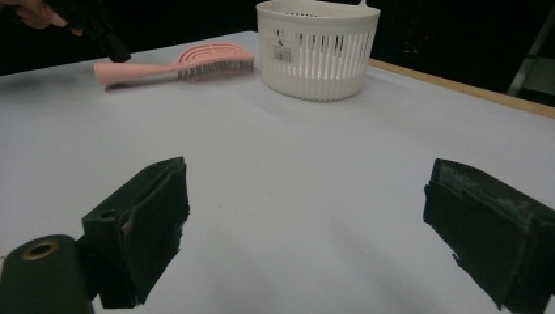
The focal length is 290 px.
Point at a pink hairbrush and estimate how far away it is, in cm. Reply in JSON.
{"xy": [215, 59], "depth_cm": 41.2}
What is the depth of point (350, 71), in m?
0.348
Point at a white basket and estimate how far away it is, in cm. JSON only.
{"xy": [317, 35], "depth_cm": 31.4}
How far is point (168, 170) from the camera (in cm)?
8.0
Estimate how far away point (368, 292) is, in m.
0.165
